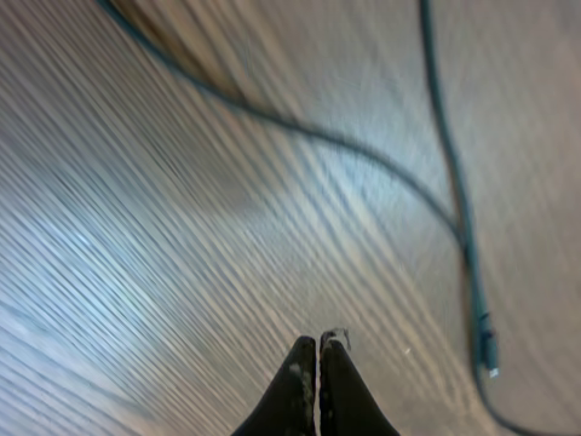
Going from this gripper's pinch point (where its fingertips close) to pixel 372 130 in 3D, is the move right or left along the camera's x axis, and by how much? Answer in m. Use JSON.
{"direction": "right", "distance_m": 0.030}

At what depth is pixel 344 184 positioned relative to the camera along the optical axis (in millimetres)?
183

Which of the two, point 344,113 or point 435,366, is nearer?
point 344,113

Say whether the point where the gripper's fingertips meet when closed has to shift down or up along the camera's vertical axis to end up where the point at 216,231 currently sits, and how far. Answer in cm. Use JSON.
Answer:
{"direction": "up", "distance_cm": 2.7}

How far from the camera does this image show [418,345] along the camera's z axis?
0.223 m

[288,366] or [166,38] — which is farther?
[166,38]

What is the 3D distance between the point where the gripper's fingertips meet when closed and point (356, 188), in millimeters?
104

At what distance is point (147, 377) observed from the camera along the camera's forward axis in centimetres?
21.4

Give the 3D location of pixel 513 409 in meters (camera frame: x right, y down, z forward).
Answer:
(0.152, 0.130, 0.253)

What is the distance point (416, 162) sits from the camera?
0.182 m

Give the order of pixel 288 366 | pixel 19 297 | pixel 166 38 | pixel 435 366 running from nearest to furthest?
1. pixel 288 366
2. pixel 166 38
3. pixel 19 297
4. pixel 435 366

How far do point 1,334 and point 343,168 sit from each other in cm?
18.0

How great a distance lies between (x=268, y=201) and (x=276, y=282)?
1.71 inches

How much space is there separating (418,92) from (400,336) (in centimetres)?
13.3

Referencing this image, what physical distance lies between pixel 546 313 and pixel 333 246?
14.3 cm

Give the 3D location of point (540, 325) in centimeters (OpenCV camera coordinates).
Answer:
(15.3, 6.6, 22.7)

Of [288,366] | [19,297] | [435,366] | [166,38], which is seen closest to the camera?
[288,366]

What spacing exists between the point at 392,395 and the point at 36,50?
9.73 inches

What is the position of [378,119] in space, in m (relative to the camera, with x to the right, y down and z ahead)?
(0.039, -0.044, 0.173)

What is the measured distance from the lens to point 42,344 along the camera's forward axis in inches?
7.93

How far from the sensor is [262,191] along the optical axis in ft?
0.594

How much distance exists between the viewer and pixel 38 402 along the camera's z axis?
8.44 inches

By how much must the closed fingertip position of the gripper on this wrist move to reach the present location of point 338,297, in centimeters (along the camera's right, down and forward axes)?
(1.8, 0.8, 11.1)

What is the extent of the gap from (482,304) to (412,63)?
0.140 m

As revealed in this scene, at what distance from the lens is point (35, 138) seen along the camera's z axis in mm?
165

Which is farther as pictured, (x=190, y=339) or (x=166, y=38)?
(x=190, y=339)

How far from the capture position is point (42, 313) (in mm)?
195
